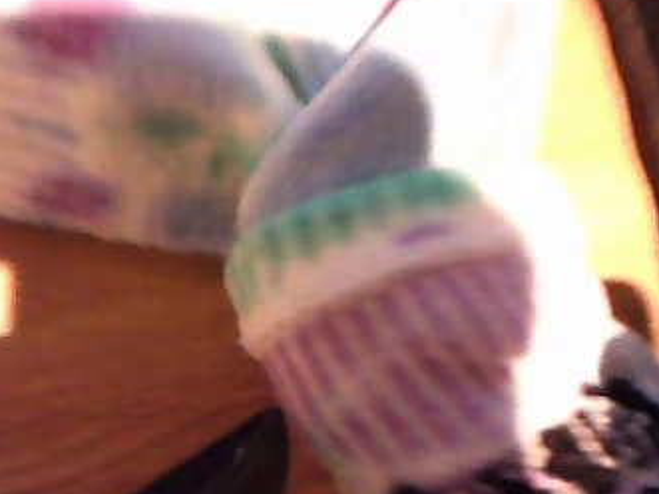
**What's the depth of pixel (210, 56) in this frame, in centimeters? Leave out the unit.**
14.8

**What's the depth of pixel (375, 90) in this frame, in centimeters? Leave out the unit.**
12.9

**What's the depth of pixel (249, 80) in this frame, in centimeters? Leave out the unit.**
14.9

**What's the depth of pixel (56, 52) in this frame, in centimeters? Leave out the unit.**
14.4

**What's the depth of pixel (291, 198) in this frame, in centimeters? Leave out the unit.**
12.7

